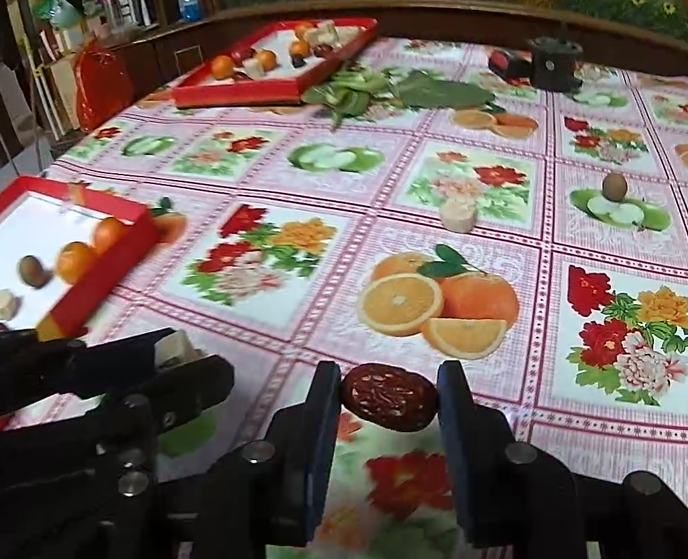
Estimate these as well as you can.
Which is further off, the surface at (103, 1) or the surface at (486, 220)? surface at (103, 1)
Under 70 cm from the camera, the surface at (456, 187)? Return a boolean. True
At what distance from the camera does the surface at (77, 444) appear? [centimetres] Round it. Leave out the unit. 8
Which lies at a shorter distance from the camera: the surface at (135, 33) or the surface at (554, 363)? surface at (554, 363)
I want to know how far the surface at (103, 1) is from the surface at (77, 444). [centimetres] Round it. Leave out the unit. 205
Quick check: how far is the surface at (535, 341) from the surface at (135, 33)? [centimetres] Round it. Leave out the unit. 166
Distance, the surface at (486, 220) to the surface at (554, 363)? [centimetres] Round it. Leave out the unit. 11
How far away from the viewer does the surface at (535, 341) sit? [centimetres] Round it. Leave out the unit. 19
